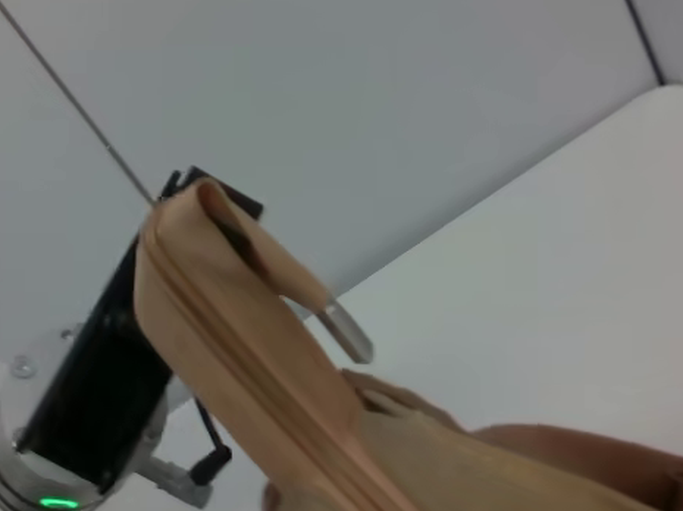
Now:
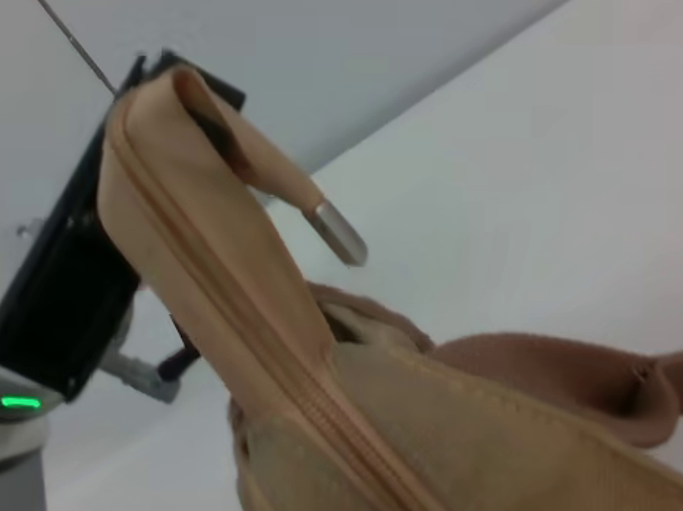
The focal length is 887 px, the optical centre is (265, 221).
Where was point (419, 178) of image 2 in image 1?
[451, 290]
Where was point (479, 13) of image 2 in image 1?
[506, 133]
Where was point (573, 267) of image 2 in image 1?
[605, 380]
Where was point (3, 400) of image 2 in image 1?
[43, 500]
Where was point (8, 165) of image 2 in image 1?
[54, 277]
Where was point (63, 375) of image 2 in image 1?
[99, 468]
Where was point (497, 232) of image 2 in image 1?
[529, 344]
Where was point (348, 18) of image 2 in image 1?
[379, 137]
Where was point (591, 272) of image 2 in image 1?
[623, 384]
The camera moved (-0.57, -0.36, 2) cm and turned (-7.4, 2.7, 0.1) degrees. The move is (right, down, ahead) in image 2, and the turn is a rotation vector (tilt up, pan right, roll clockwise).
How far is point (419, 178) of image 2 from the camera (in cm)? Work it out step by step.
In image 1: (451, 290)
Lens distortion: small
With the camera's turn undone = (451, 290) rotated by (7.4, -2.7, -0.1) degrees = (407, 175)
Disparity in x = 407 − 419 = -12 px
Pixels from centre = 407 − 265 = 142 px
Depth = (focal length × move right − pixels from centre × move ahead) ÷ disparity = (887 × (-0.57) − 142 × 2) ÷ (-12) = (-505.59 − 284) ÷ (-12) = -789.59 ÷ (-12) = 65.8 cm
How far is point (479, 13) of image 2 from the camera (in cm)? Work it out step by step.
In image 1: (506, 133)
Lens distortion: small
With the camera's turn undone = (506, 133) rotated by (7.4, -2.7, -0.1) degrees = (466, 16)
Disparity in x = 466 − 479 = -13 px
Pixels from centre = 466 − 265 = 201 px
Depth = (focal length × move right − pixels from centre × move ahead) ÷ disparity = (887 × (-0.57) − 201 × 2) ÷ (-13) = (-505.59 − 402) ÷ (-13) = -907.59 ÷ (-13) = 69.8 cm
